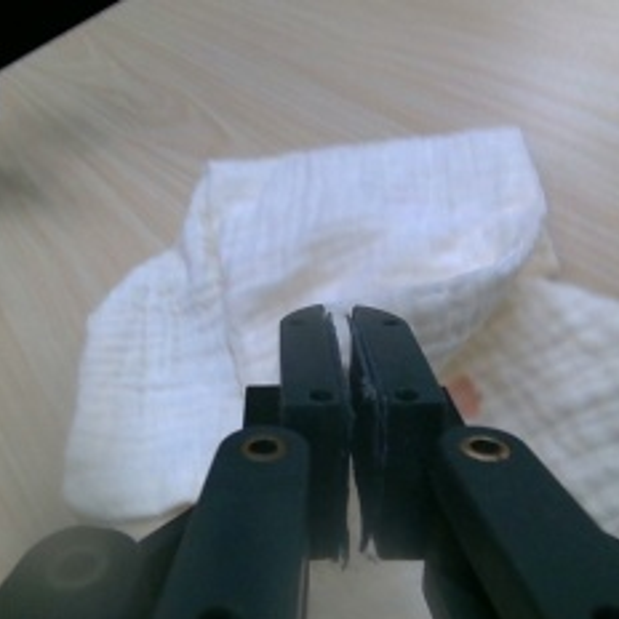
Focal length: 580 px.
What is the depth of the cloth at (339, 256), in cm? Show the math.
Actual span ≈ 20.2 cm
Endpoints: (77, 400), (526, 154)
Span in the image = √((526 - 77)² + (400 - 154)²) = 512 px
Depth = focal length · actual span / span in the image = 580 · 20.2 / 512 = 22.9 cm
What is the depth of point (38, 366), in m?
0.253
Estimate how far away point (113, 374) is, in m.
0.236
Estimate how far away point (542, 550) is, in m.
0.053
